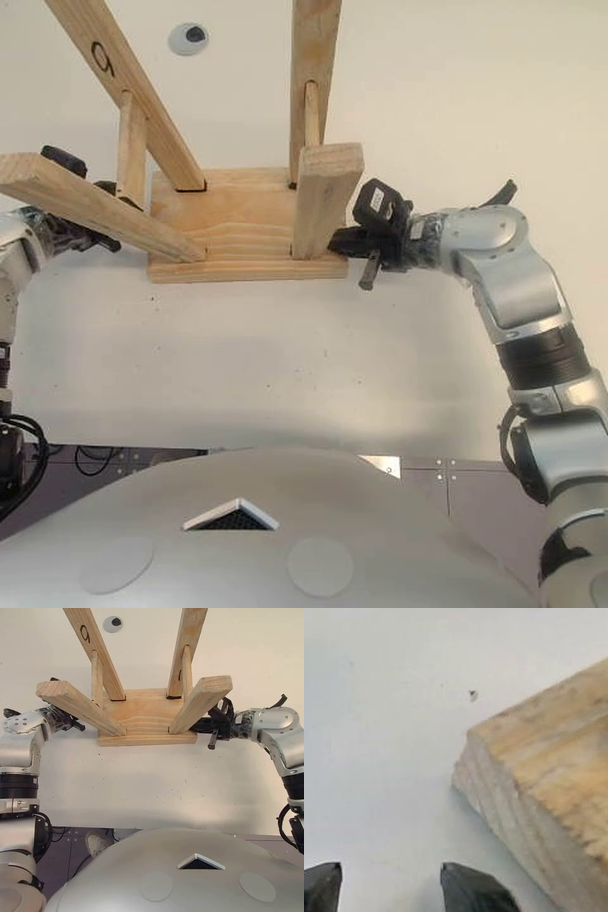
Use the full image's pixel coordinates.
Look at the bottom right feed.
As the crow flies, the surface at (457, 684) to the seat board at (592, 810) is 3.3 inches.
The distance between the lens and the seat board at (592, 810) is 3.6 inches.
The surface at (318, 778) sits 5.0 inches from the camera.
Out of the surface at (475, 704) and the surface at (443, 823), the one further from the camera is the surface at (475, 704).
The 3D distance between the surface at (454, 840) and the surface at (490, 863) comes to 0.5 inches.
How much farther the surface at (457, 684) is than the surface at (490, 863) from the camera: 1.9 inches.
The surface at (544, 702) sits 4.7 inches from the camera.
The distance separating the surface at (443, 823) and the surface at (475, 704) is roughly 2.1 inches.
